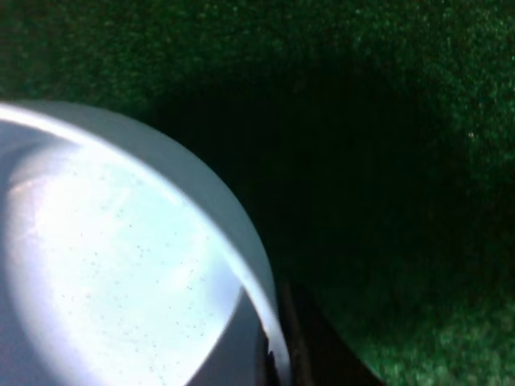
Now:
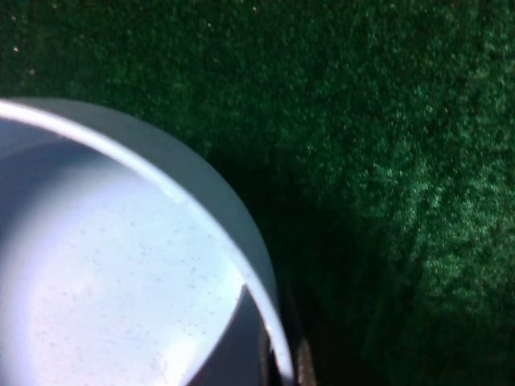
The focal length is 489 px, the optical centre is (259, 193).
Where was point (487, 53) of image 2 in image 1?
out of view
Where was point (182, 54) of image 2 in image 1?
out of view
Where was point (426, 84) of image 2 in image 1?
out of view
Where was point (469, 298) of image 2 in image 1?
out of view
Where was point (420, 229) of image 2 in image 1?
out of view
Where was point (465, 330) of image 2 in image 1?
out of view
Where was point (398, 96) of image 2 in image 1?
out of view
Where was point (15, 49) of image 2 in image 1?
out of view
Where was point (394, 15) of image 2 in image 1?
out of view
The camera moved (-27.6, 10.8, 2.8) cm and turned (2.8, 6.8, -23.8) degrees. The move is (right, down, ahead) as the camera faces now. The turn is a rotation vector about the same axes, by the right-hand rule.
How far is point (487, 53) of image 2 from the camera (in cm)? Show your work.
Same point in image 1: out of view, so can't triangulate
Depth ~ 17.1 cm
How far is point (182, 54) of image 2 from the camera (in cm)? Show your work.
Same point in image 1: out of view, so can't triangulate
Depth ~ 17.4 cm
